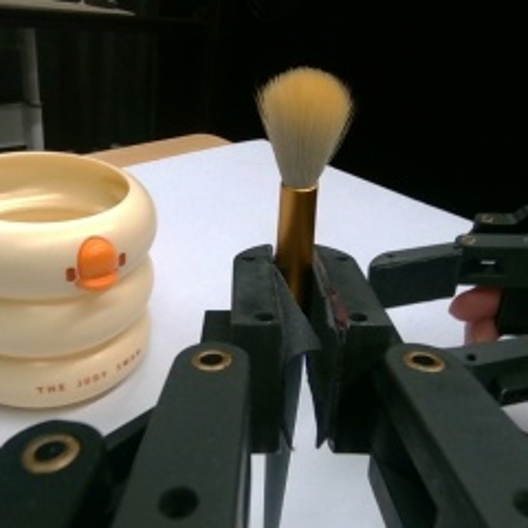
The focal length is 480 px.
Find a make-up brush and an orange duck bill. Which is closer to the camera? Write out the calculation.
Make-up brush: pixel (304, 122), depth ≈ 8.8 cm
Orange duck bill: pixel (97, 262), depth ≈ 19.0 cm
Depths: 8.8 < 19.0
Answer: make-up brush
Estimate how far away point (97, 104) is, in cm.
223.1
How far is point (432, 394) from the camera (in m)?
0.064
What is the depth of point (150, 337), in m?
0.287
